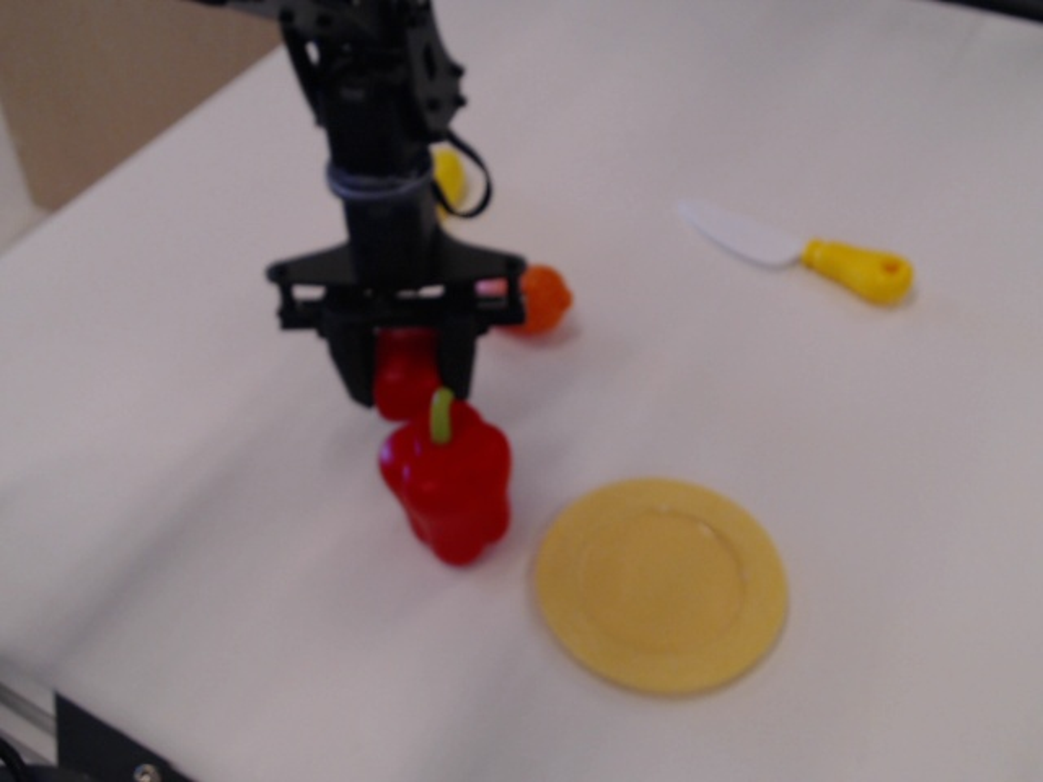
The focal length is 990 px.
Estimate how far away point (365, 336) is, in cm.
42.3
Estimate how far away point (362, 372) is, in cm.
41.5
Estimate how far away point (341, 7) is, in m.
0.28
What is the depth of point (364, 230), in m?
0.37
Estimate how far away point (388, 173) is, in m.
0.35
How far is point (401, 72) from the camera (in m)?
0.34
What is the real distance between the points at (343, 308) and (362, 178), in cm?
6.3
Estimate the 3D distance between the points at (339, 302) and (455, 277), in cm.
5.0
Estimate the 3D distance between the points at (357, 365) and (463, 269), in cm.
6.3
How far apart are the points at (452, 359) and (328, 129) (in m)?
0.11
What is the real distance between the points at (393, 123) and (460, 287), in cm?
8.3
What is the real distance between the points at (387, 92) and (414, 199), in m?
0.04
